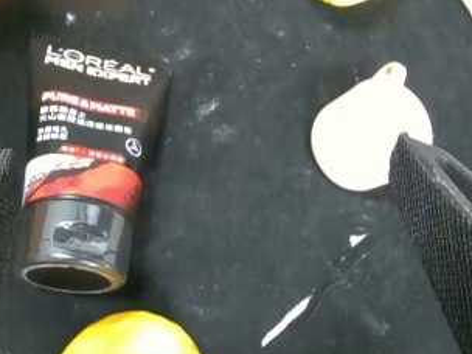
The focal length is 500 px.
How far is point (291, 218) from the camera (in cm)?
28.0
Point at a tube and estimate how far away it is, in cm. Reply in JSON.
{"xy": [100, 95], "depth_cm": 24.5}
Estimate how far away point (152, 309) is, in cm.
24.8
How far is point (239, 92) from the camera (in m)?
0.289
